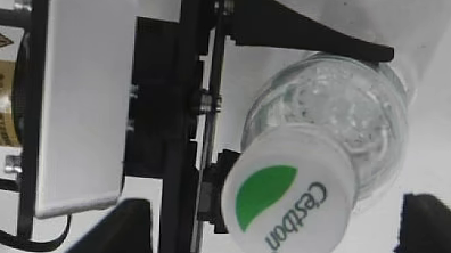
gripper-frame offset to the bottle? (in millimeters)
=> right: 12, up: 12 and forward: 25
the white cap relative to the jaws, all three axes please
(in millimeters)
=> right: 3, up: 4 and forward: 11
